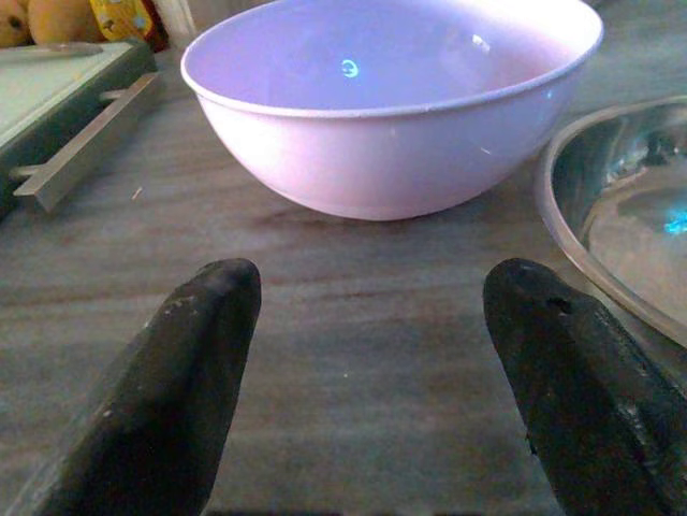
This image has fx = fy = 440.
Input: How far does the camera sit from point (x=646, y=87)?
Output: 23.8 cm
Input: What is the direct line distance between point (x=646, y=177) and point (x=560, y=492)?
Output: 13.6 cm
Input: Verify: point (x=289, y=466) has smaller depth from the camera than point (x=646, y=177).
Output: yes
